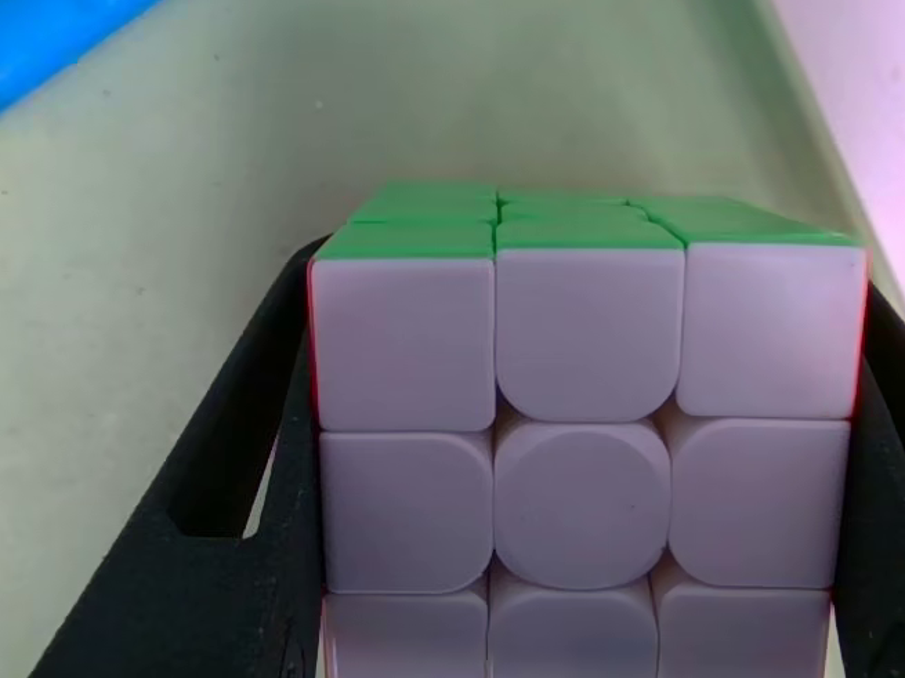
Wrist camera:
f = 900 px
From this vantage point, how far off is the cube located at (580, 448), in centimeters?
10.1 centimeters

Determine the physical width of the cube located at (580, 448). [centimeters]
2.0 centimeters

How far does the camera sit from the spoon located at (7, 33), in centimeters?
13.0 centimeters

